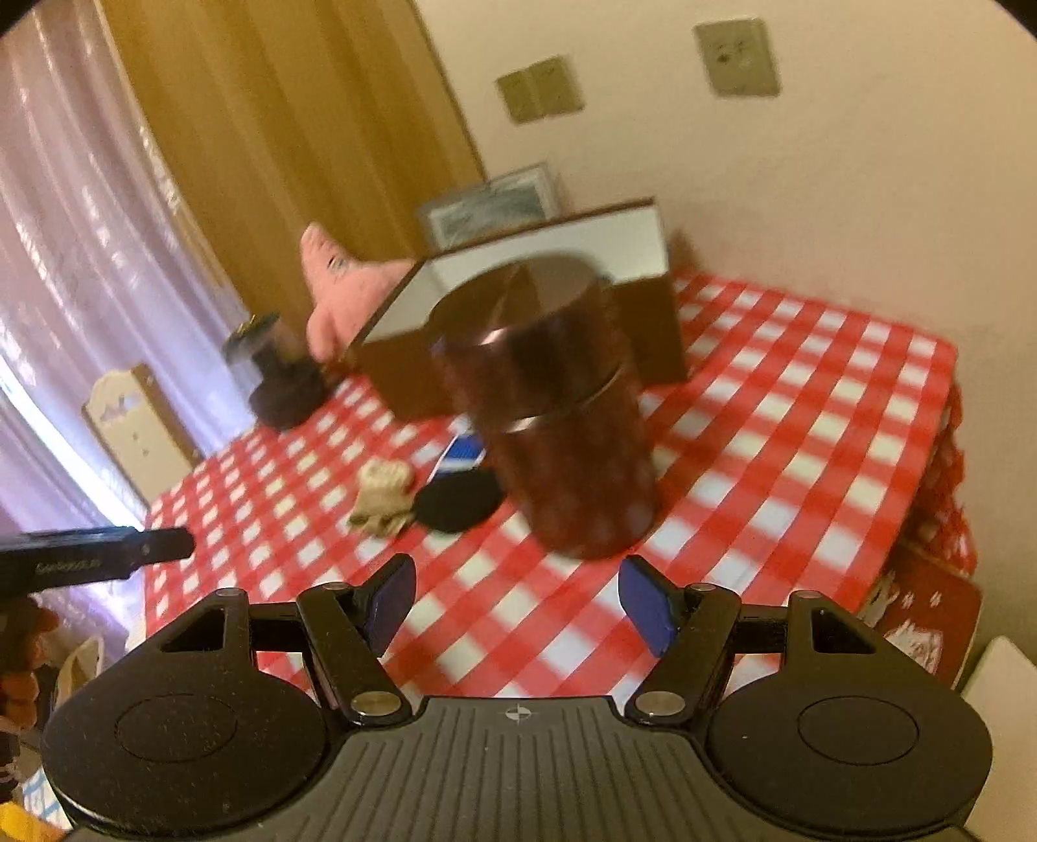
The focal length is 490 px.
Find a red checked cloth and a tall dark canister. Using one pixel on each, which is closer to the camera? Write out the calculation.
Red checked cloth: at (794, 445), depth: about 34.8 cm
Tall dark canister: at (531, 352), depth: about 23.4 cm
Depths: 23.4 < 34.8
Answer: tall dark canister
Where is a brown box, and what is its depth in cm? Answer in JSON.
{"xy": [621, 238], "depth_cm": 58.4}
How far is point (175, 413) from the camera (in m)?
0.931
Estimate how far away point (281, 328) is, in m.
0.622
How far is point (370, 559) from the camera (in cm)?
42.7
